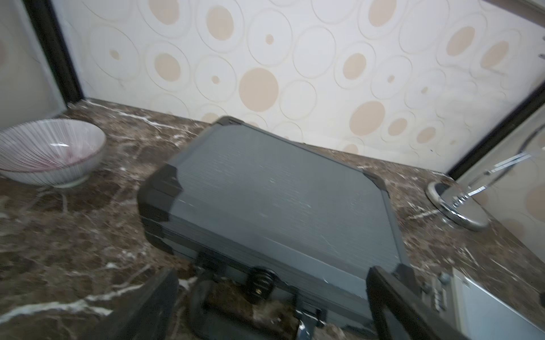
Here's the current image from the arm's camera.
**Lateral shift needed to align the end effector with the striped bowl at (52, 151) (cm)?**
33.3 centimetres to the left

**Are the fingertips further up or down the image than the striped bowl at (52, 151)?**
down

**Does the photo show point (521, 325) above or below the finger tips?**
below

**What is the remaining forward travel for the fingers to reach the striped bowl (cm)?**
20.8 centimetres

